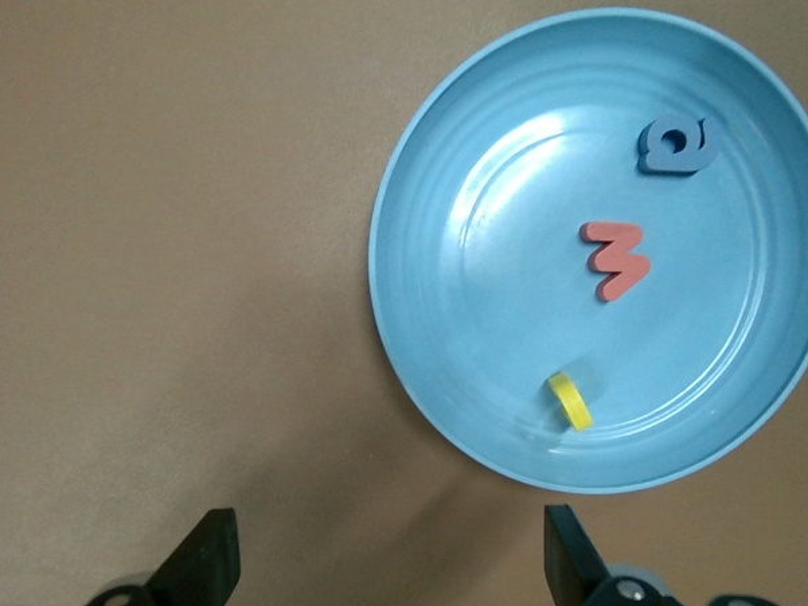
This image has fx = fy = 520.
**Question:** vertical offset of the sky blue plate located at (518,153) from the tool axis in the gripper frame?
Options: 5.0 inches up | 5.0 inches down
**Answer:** 5.0 inches up

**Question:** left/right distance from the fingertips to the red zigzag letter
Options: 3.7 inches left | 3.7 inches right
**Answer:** 3.7 inches right

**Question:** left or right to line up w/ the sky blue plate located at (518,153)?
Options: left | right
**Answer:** right

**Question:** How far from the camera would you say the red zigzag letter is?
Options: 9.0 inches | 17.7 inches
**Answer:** 9.0 inches

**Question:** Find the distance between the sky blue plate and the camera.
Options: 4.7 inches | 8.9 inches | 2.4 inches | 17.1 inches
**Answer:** 8.9 inches

